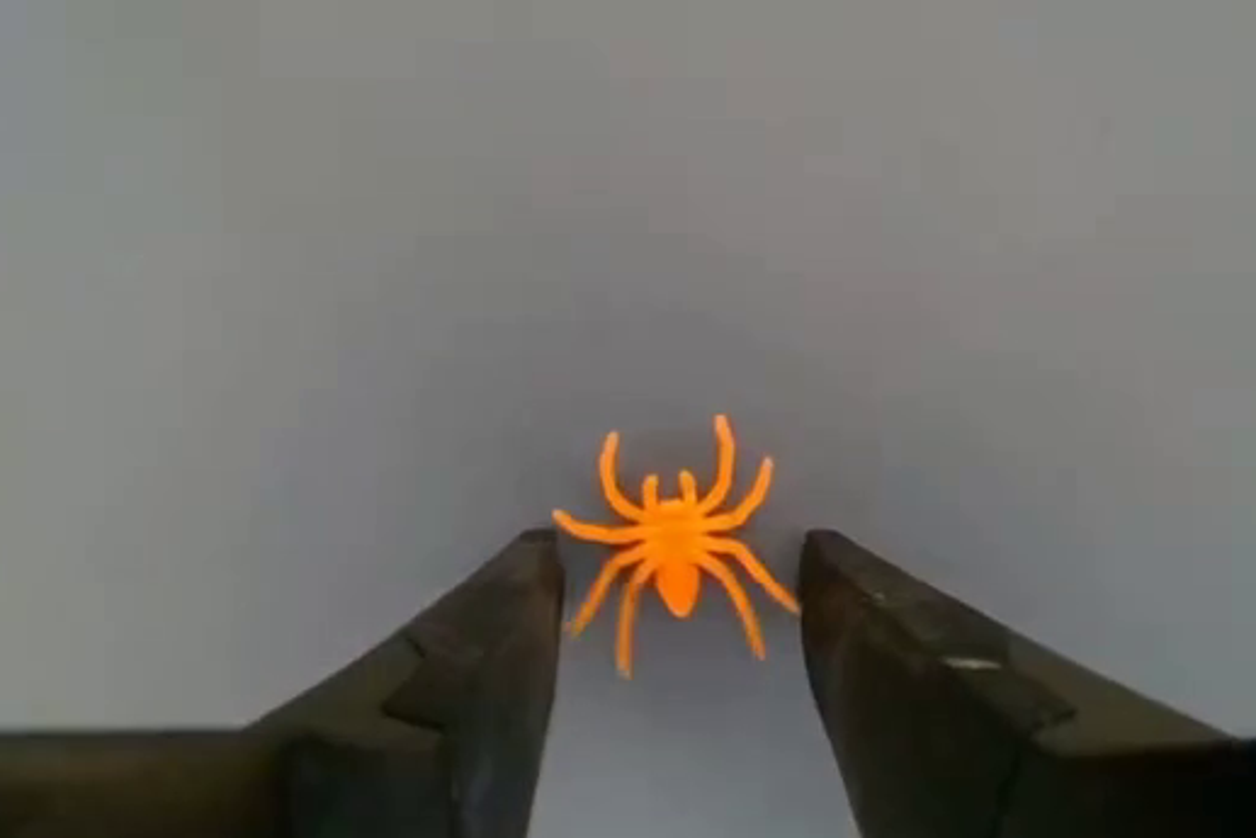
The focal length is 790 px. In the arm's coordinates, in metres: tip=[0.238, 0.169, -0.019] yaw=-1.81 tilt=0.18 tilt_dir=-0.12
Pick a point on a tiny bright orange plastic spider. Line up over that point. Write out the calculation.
Tiny bright orange plastic spider: pixel (674, 540)
Spot straight below the gripper: (683, 570)
Offset right in the image ≈ -0.002 m
Offset up in the image ≈ 0.007 m
Image right, in the arm's axes = (cos(yaw), sin(yaw)) = (cos(-1.81), sin(-1.81)) = (-0.237, -0.972)
Image up, in the arm's axes = (-sin(yaw), cos(yaw)) = (0.972, -0.237)
Move = offset right × image right + offset up × image up = -0.002 × (-0.237, -0.972) + 0.007 × (0.972, -0.237) = (0.007, 0.000) m
New position = tip + move = (0.238, 0.169) + (0.007, 0.000) = (0.245, 0.169) m
Distance to move = √(0.007² + 0.000²) = 0.007 m
Lined up before the move (within 0.02 m)? 0.007 < 0.02, so yes
